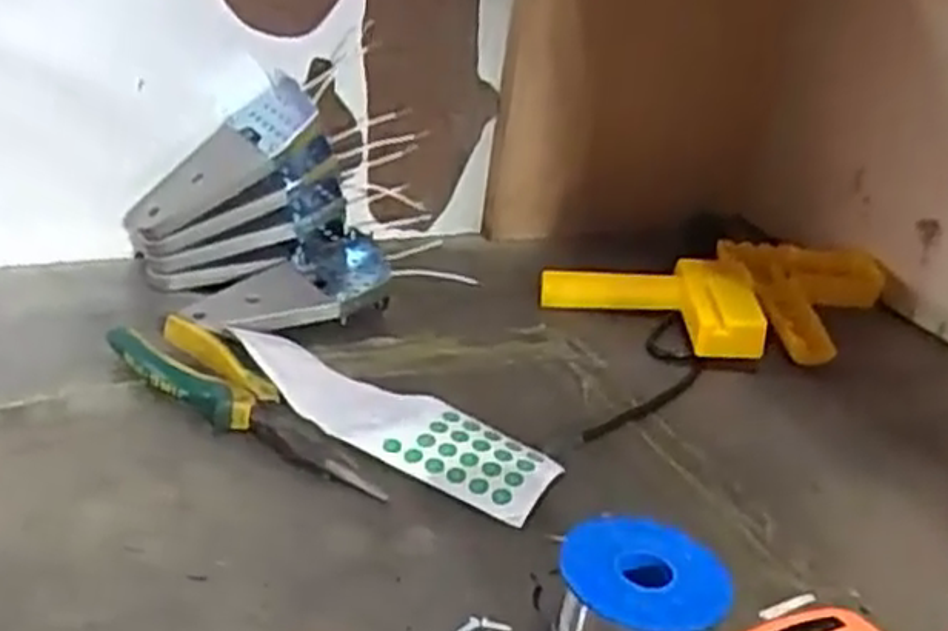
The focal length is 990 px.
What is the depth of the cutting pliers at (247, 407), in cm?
52.9
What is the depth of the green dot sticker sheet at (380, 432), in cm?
53.8
